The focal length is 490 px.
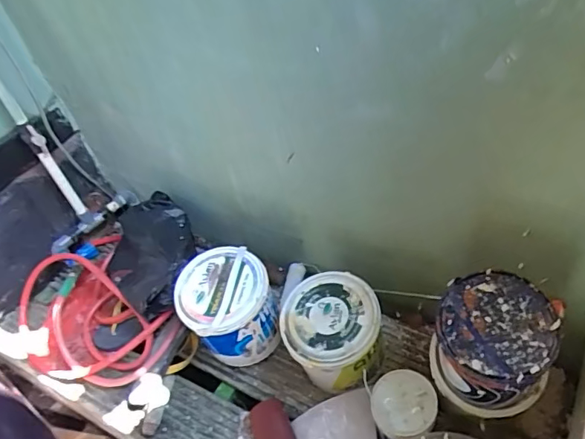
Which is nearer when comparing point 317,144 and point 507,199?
point 507,199

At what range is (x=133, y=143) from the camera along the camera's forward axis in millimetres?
1123

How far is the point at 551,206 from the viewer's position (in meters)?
0.649

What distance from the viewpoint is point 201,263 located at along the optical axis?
38.39 inches

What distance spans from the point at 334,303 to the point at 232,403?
13.03 inches

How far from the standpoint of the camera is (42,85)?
3.414 feet

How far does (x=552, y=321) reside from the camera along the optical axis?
0.608 m

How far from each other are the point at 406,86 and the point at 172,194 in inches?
28.23

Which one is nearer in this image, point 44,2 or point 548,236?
point 548,236

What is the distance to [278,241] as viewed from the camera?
43.11 inches

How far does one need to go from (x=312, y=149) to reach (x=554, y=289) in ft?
1.511

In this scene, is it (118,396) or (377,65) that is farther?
(118,396)

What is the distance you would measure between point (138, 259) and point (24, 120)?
13.77 inches

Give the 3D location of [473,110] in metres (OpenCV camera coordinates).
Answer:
(0.229, -0.137, 0.600)

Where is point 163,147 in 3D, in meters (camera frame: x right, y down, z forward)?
(-0.280, -0.156, 1.082)

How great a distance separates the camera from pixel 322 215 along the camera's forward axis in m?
0.971

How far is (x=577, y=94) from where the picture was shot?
515 millimetres

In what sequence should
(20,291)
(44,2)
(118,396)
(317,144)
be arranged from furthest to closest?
(20,291), (118,396), (44,2), (317,144)

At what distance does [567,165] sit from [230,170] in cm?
63.3

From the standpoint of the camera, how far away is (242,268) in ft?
3.115

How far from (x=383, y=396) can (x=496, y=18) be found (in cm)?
59.7

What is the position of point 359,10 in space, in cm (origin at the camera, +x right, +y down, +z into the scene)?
(8.2, -25.6, 59.0)

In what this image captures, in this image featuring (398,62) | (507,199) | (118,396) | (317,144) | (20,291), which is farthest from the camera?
(20,291)
